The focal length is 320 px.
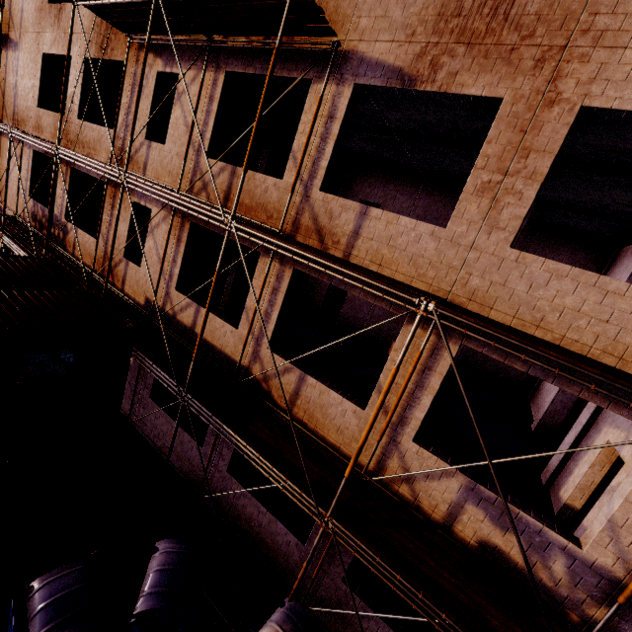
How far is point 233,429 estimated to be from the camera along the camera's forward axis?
6637mm

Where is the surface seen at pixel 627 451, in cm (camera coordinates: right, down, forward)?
(587, 256, 595)

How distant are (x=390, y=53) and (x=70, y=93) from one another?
13.5 meters

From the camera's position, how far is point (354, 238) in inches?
264

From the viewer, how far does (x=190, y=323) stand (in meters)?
9.59

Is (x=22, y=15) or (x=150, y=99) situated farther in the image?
(x=22, y=15)

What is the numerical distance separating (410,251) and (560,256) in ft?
41.3

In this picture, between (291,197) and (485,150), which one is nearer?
(485,150)

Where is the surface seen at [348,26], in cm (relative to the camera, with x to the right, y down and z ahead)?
(66, -598, 652)

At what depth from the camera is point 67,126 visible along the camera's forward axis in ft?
42.3

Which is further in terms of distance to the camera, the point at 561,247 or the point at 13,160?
the point at 13,160

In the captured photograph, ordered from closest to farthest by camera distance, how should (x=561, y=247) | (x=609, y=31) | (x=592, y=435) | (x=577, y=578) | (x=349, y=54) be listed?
1. (x=609, y=31)
2. (x=577, y=578)
3. (x=349, y=54)
4. (x=592, y=435)
5. (x=561, y=247)

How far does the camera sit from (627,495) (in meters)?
4.68

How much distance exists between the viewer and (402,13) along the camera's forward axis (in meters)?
5.96

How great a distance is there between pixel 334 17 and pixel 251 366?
8125mm

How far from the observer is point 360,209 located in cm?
659

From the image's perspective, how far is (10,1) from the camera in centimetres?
1516

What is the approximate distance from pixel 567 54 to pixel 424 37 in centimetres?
238

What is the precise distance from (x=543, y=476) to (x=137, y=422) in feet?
42.6

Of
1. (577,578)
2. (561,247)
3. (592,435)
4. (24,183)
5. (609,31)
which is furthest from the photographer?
(24,183)

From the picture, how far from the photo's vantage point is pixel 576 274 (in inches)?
191

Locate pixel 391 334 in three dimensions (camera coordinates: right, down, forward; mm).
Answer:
(3489, 844, 14594)

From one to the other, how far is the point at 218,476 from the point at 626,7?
41.2 ft
